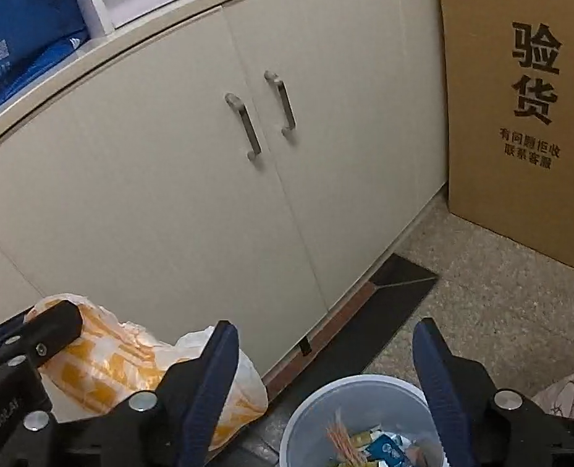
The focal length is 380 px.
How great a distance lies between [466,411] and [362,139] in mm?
672

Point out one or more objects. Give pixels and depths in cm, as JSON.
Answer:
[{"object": "beige cabinet", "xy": [173, 195], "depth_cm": 48.0}, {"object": "speckled floor", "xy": [503, 306], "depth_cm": 80.3}, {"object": "dark mat", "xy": [384, 288], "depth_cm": 95.0}, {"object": "tall cardboard box", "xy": [539, 64], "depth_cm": 57.5}]

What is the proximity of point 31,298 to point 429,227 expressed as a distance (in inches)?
38.48

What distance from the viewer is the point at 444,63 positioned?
787 millimetres

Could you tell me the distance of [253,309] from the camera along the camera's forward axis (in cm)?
67.9

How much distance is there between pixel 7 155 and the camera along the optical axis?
0.313m

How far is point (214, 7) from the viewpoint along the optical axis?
406 mm

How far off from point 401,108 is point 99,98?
595mm

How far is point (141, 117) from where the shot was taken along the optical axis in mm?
406

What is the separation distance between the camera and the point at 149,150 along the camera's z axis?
431mm

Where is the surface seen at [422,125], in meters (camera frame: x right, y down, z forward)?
(0.313, -0.253, 0.824)

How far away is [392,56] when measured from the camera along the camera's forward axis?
65.6 centimetres

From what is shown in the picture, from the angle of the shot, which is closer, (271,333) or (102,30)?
(102,30)

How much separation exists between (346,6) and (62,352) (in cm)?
60.5

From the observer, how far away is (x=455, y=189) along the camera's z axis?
0.982 meters

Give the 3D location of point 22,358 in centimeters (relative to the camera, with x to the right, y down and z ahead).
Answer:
(-7.5, 3.5, 8.4)

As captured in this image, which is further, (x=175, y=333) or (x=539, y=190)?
(x=539, y=190)

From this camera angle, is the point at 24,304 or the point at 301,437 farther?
the point at 301,437
